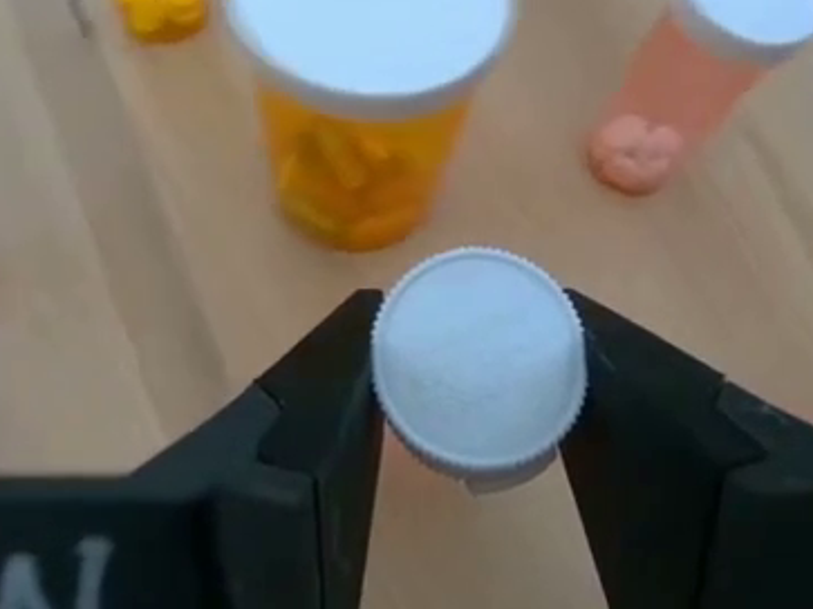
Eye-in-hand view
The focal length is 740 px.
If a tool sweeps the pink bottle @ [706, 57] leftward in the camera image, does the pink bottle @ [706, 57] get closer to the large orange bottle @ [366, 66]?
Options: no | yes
yes

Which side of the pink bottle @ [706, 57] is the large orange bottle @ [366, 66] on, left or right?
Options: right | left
left

